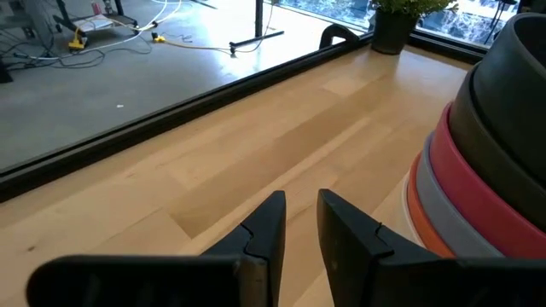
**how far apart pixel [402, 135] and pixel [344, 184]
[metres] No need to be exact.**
~0.14 m.

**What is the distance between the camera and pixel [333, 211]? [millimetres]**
~83 mm.

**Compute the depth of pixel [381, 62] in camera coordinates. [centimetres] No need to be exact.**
~55 cm.

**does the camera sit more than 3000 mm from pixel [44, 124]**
No.

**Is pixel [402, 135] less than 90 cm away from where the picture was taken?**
Yes.

